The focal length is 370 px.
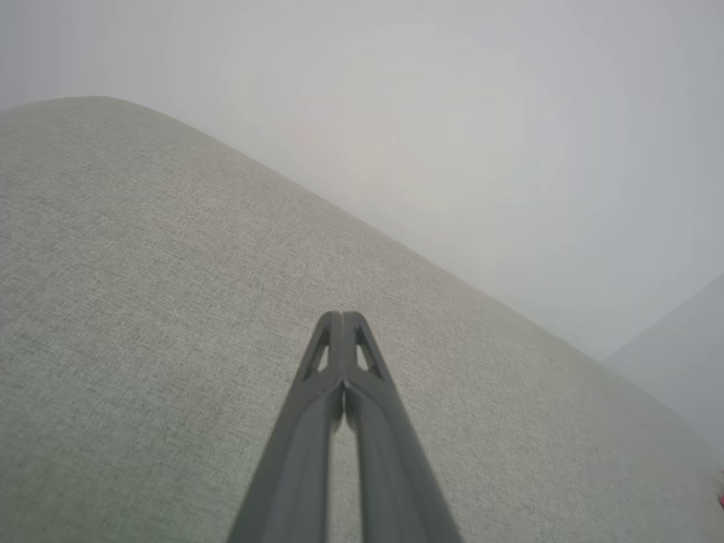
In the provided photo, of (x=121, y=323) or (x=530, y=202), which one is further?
(x=530, y=202)

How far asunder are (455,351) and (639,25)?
1.747 feet

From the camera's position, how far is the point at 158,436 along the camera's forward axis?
0.17 m

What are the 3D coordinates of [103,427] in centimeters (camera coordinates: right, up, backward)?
(-11.6, -7.0, -15.9)

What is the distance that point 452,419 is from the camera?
25.8cm

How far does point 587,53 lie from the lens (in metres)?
0.52

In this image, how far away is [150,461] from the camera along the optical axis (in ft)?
0.53

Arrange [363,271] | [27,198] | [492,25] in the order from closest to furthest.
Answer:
1. [27,198]
2. [363,271]
3. [492,25]

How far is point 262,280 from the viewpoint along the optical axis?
10.57 inches

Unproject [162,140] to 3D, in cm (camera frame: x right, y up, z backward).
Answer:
(-19.7, 12.9, -35.0)

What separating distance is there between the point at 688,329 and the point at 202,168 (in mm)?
971

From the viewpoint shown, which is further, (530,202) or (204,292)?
(530,202)

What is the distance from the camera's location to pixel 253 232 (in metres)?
0.30

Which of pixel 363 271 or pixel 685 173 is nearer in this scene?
pixel 363 271

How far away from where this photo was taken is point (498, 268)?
2.377ft

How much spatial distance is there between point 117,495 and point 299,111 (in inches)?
21.98

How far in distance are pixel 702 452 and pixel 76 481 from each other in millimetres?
624

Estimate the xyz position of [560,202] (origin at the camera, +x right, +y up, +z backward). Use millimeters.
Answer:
(342, 120, -646)

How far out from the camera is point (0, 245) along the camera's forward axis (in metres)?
0.19

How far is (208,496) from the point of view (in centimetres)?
16.3

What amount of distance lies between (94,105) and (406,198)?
463 mm

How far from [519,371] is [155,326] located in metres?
0.29

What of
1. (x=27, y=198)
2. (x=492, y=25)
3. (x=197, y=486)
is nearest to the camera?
(x=197, y=486)
